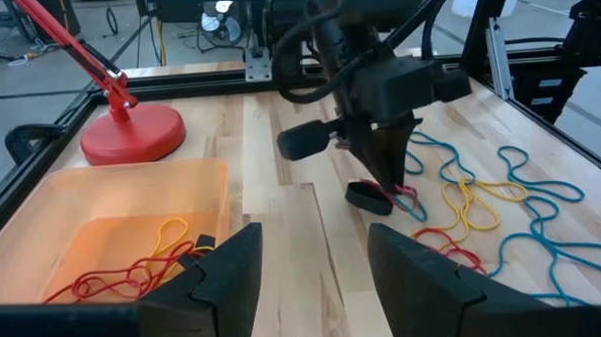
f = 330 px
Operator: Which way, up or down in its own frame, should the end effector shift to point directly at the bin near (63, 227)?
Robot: Down
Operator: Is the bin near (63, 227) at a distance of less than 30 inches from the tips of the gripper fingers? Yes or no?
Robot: Yes
